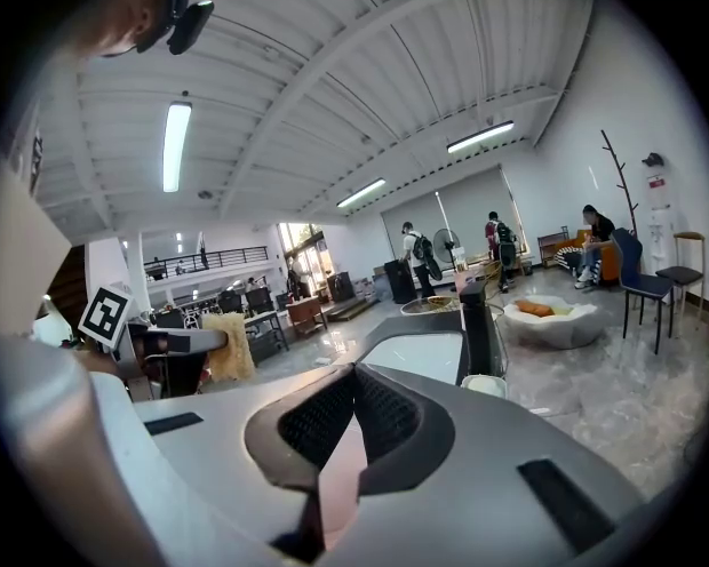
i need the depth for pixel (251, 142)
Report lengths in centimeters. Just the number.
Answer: 149
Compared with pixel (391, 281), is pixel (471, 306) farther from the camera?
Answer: No
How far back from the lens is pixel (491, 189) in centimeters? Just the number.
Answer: 318
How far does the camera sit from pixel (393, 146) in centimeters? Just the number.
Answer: 244
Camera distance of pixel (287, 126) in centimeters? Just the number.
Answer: 156
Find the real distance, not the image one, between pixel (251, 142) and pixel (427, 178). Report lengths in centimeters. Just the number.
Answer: 412
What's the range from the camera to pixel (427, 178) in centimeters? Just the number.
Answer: 394
